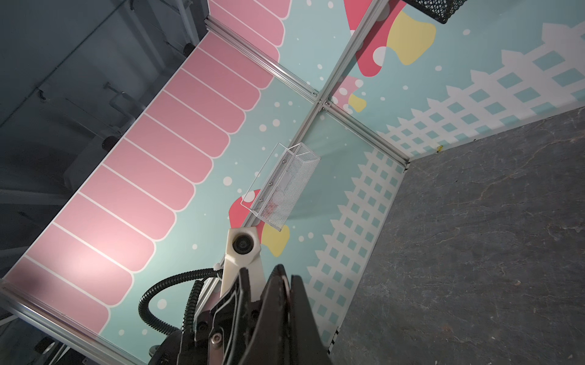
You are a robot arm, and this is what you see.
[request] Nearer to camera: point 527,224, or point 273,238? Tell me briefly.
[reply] I'd say point 527,224.
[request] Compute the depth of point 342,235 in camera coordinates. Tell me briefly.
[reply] Looks like 0.776 metres.
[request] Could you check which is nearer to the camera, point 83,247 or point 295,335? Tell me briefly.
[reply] Point 295,335 is nearer.
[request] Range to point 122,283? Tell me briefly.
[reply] Looks like 0.631 metres.
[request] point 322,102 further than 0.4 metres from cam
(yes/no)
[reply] yes
